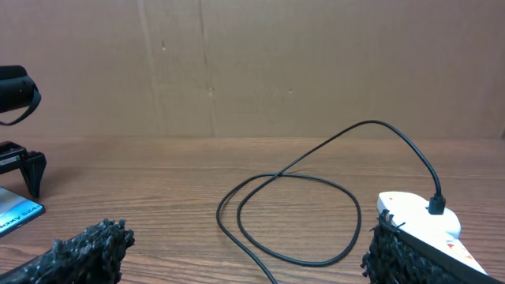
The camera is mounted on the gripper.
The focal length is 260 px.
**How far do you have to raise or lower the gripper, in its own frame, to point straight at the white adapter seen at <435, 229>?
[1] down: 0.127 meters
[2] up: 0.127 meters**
[1]

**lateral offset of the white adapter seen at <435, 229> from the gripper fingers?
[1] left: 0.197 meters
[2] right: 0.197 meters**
[2]

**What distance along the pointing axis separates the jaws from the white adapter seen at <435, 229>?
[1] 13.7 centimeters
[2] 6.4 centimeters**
[1]

